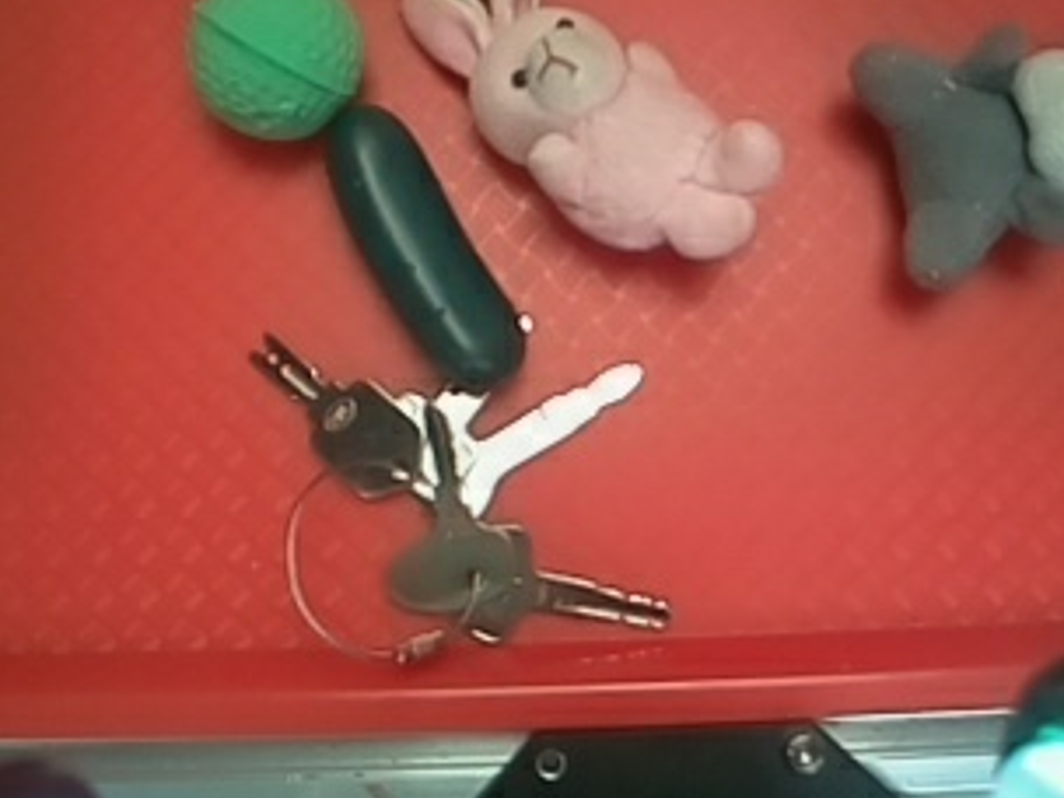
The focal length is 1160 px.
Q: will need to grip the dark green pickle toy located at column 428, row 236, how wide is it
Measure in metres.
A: Approx. 0.02 metres
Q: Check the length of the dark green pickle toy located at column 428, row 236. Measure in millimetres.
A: Approx. 75 millimetres
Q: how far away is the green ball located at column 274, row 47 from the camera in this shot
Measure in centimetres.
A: Approx. 27 centimetres
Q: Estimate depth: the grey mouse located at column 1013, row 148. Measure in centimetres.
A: Approx. 28 centimetres
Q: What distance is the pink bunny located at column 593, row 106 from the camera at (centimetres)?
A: Approx. 26 centimetres
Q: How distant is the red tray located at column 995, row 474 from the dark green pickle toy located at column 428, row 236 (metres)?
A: Approx. 0.15 metres
